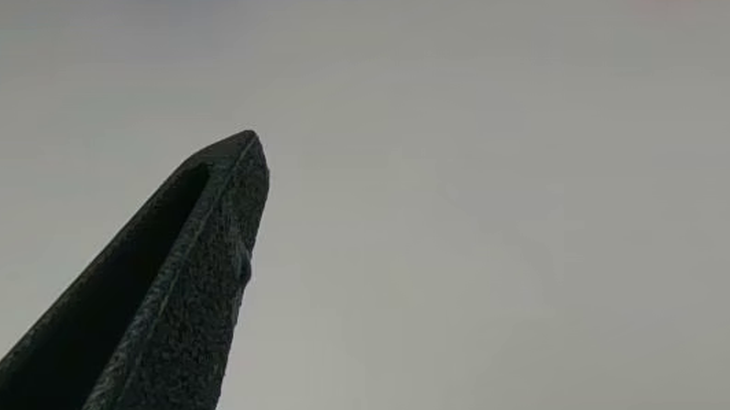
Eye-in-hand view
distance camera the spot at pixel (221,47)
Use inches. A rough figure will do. Close to 18 in.
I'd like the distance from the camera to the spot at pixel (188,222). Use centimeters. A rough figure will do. 11 cm, roughly.
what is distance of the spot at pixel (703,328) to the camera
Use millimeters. About 300 mm.
